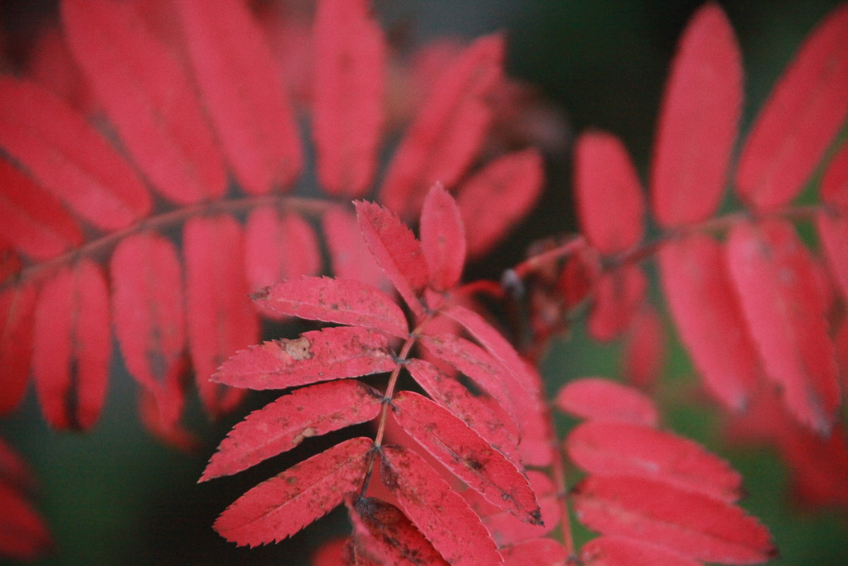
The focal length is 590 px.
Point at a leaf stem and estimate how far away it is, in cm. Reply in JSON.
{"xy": [386, 405], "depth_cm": 10.6}
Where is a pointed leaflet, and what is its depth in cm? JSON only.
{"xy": [786, 316], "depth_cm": 13.9}
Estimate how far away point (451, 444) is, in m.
0.10
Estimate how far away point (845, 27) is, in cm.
14.3
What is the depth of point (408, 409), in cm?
10.4
